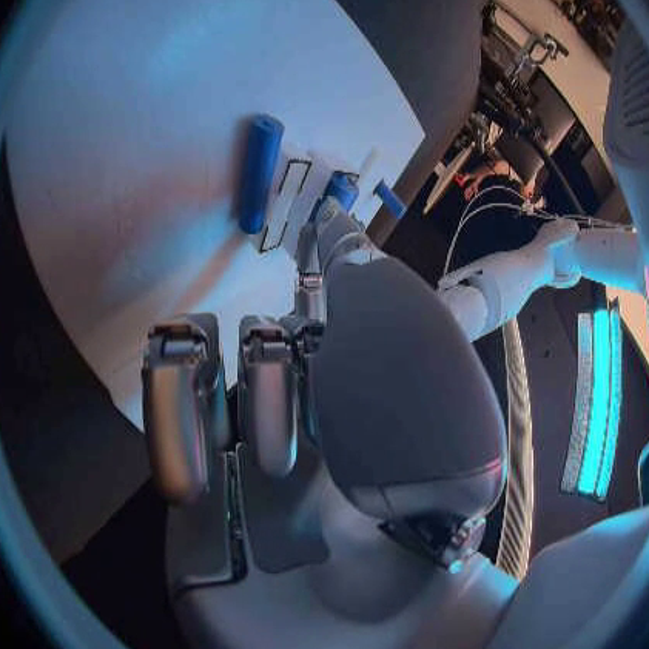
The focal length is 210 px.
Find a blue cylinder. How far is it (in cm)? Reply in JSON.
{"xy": [265, 133], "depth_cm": 7.4}
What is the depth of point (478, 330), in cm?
32.7
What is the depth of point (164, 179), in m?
0.061
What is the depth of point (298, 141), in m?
0.108
